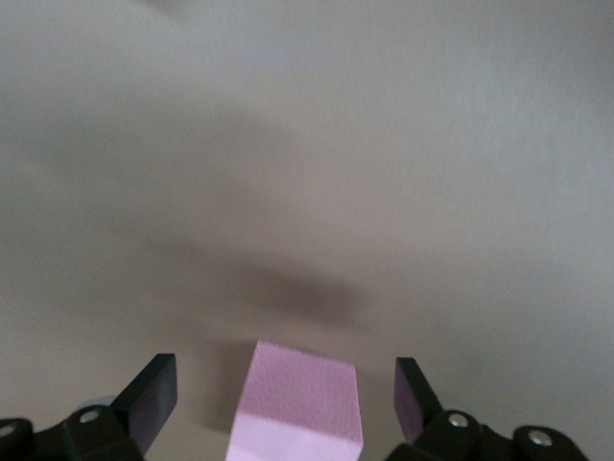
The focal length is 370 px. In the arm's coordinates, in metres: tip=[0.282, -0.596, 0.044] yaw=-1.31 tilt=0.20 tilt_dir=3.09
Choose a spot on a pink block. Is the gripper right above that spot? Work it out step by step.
Pink block: at (298, 401)
Going straight down, the gripper lands at: (297, 317)
Error right in the image ≈ 0.004 m
Error up in the image ≈ -0.022 m
Image right, in the arm's axes = (cos(yaw), sin(yaw)) = (cos(-1.31), sin(-1.31)) = (0.258, -0.966)
Image up, in the arm's axes = (-sin(yaw), cos(yaw)) = (0.966, 0.258)
Move = error right * image right + error up * image up = 0.004 * (0.258, -0.966) + (-0.022) * (0.966, 0.258) = (-0.020, -0.010) m
Goal = tip + move = (0.282, -0.596) + (-0.020, -0.010) = (0.262, -0.606) m
Length of the move = sqrt((-0.020)^2 + (-0.010)^2) = 0.022 m
Lined up (within 0.02 m)? 0.022 >= 0.02, so no
